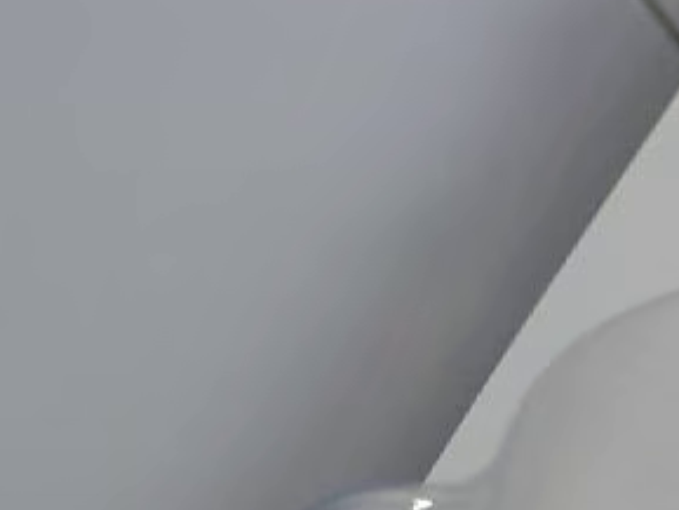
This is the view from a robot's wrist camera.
### What depth would a depth sensor at the camera report for pixel <442, 236>? Report lengths in m. Use a full sentence.
Pixel <442, 236> lies at roughly 0.501 meters from the camera.

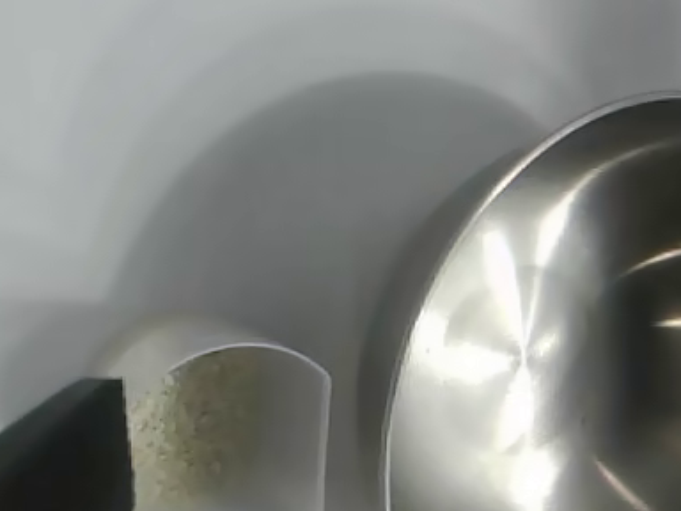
### What depth would a depth sensor at the camera report for pixel <167, 162>? Report lengths in m. Use a full sentence.
Pixel <167, 162> lies at roughly 0.318 meters from the camera.

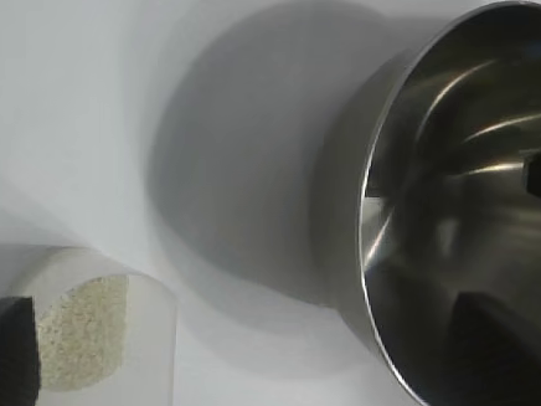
### What depth would a depth sensor at the camera report for the bowl at pixel <489, 219>? Report lengths in m. Use a full sentence.
The bowl at pixel <489, 219> lies at roughly 0.379 meters from the camera.

